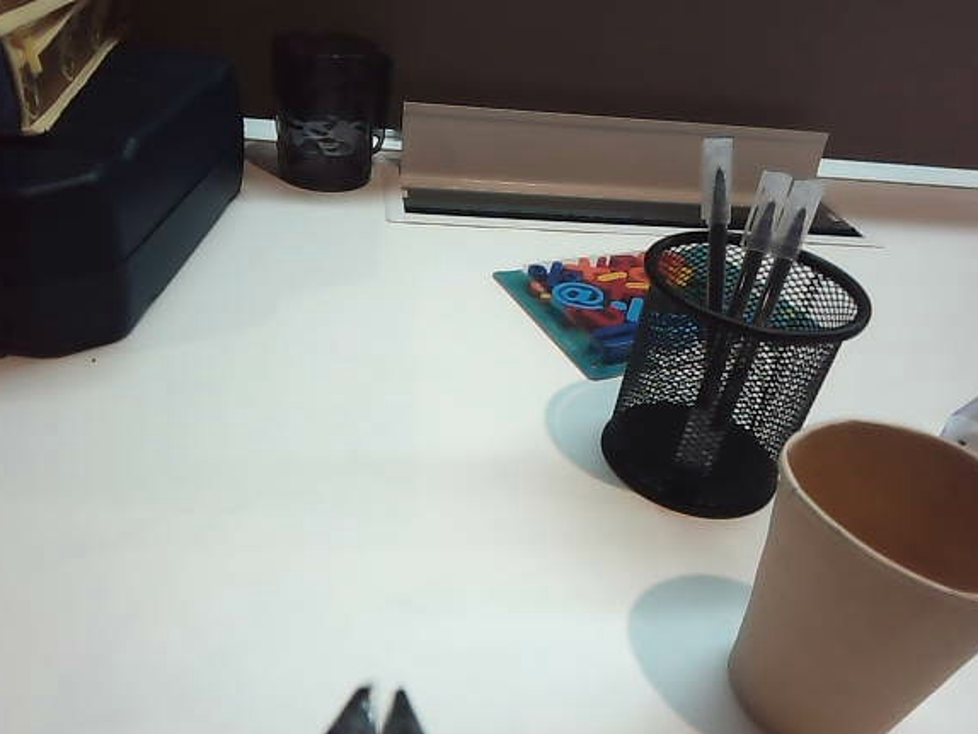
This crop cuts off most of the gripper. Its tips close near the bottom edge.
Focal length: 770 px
| the pen container at [738, 384] side relative to gripper (left/right) | right |
| the tan paper cup at [859, 588] left-right offset from the jaws | 4.6 inches right |
| gripper lateral delta to the dark case at [58, 205] | 6.8 inches left |
